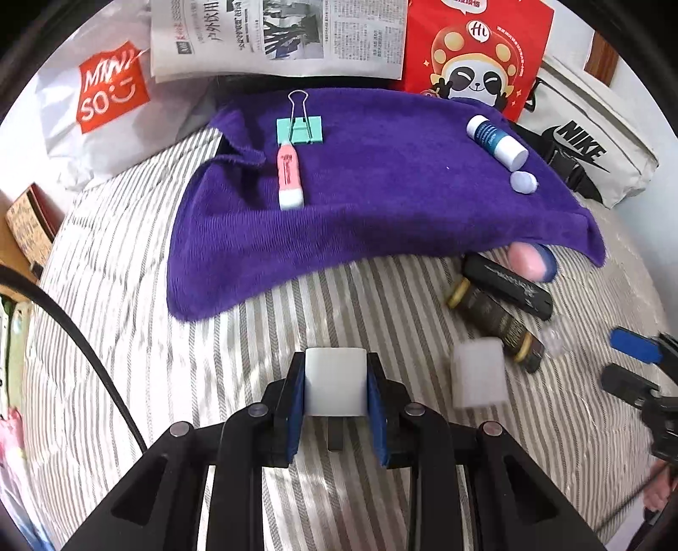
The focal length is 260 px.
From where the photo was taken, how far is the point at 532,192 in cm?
19.3

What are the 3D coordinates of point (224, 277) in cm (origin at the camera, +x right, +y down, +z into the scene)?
(-5.7, -0.9, 12.9)

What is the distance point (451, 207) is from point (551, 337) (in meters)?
0.119

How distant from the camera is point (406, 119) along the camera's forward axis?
245 millimetres

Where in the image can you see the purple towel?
(381, 204)

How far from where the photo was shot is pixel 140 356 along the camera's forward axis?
121 millimetres

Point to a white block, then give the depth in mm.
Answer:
[335,387], 100 mm

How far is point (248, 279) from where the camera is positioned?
136mm

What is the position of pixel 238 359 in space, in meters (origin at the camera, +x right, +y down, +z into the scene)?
(-0.049, 0.033, 0.125)

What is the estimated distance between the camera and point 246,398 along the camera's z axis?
11.7 cm

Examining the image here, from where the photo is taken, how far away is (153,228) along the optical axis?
16.7cm

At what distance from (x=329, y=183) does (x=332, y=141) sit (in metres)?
0.066

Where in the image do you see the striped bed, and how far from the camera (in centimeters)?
[211,360], 12.4 centimeters

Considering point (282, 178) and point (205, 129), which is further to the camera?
point (205, 129)

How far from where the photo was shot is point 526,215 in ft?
0.459

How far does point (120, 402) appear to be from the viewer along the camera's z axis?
0.348 feet

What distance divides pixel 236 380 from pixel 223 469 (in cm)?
7.2

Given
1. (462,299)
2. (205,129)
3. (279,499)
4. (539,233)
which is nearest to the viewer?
(279,499)

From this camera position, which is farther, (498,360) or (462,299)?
(462,299)

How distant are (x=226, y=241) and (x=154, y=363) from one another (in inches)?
3.25
